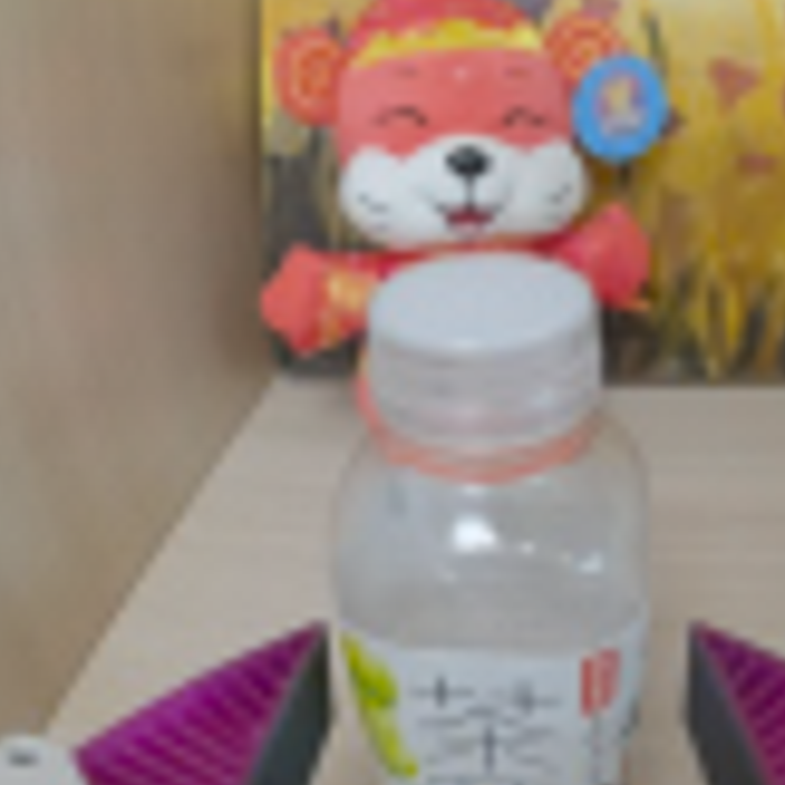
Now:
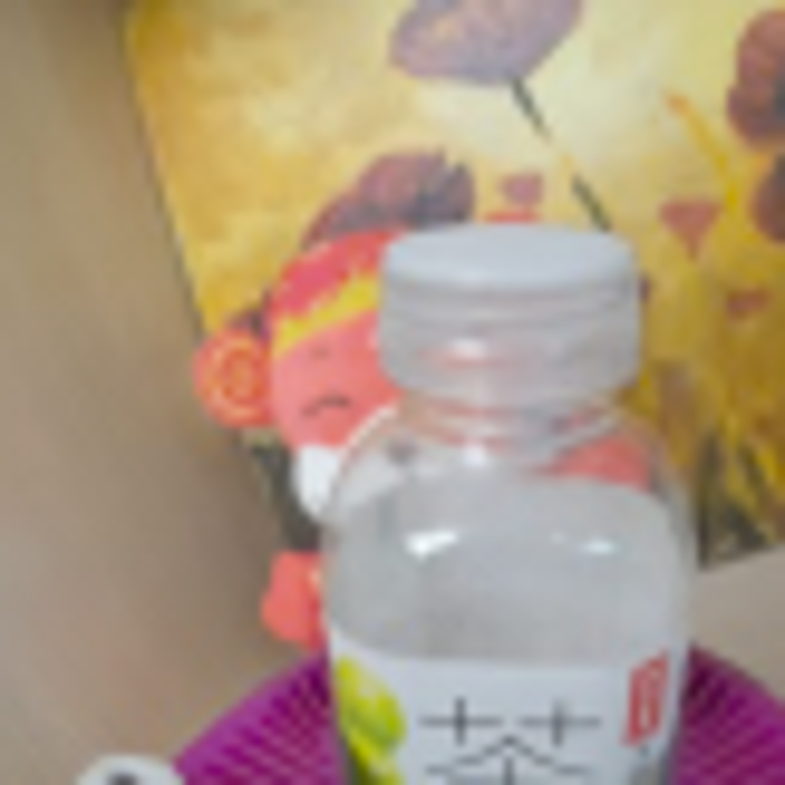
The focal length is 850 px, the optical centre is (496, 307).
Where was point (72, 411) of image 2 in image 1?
[146, 62]
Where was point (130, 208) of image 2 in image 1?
out of view
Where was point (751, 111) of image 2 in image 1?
out of view
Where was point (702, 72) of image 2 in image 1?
out of view
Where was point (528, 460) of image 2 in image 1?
moved
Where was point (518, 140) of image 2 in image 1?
out of view
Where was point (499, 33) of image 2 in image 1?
out of view
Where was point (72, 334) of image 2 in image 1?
out of view
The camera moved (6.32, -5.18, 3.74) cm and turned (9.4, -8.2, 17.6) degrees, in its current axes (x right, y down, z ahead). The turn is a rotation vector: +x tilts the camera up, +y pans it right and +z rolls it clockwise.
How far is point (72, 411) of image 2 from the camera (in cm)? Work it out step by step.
Same point in image 1: (146, 62)
Lens distortion: too large to triangulate
Depth: about 33.6 cm
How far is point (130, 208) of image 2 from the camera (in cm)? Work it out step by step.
Same point in image 1: out of view, so can't triangulate
Depth: about 42.2 cm
